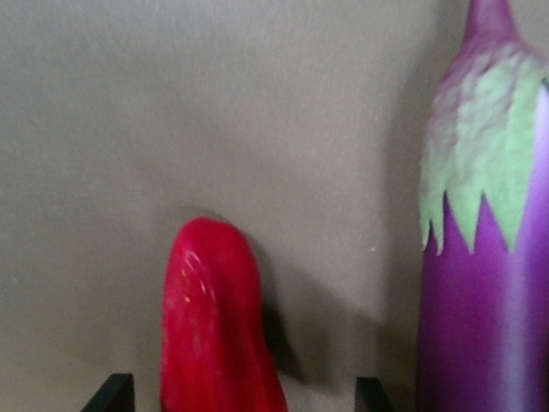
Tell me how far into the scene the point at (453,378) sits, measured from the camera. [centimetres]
12.2 centimetres from the camera.
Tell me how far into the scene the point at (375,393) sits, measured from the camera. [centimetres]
13.8 centimetres from the camera.
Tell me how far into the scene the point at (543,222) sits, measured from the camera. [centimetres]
11.6 centimetres from the camera.
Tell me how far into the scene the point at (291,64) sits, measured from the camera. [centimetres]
14.8 centimetres from the camera.
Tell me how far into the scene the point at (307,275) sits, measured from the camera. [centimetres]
15.4 centimetres from the camera.
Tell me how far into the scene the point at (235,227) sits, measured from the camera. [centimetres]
15.5 centimetres from the camera.
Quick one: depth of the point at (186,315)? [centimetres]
It's 13.1 centimetres away.
